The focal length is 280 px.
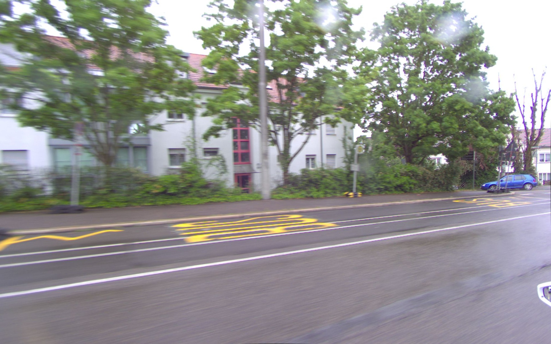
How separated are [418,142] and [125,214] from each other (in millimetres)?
18620

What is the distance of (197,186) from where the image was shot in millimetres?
10936

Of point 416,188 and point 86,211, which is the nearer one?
point 86,211

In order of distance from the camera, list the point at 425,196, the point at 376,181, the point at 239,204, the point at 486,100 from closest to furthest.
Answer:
the point at 239,204 → the point at 425,196 → the point at 376,181 → the point at 486,100

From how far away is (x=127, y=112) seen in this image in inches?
421

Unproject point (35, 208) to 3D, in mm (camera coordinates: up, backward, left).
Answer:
(-1002, -8563, 7338)

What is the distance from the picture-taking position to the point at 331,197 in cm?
1308

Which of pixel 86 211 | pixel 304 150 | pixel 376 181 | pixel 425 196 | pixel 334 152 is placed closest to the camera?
pixel 86 211

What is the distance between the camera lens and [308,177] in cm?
1362

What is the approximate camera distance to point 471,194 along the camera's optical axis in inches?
634

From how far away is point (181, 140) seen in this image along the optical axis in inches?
665

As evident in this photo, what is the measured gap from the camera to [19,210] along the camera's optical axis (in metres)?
8.36

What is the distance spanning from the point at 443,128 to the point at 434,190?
4.65 meters

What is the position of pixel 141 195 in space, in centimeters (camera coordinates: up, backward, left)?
(-73, -998, 483)

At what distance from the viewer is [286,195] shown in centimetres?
1264

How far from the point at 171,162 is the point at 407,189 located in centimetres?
1423

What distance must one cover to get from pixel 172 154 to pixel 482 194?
20184mm

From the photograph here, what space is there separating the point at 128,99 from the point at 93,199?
359cm

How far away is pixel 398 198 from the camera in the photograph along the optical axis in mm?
13102

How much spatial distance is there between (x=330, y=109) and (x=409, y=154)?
12102 millimetres

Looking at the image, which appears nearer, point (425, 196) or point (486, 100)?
point (425, 196)

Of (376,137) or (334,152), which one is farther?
(334,152)

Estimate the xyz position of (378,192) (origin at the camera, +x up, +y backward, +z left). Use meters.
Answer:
(-0.94, -15.42, -5.51)
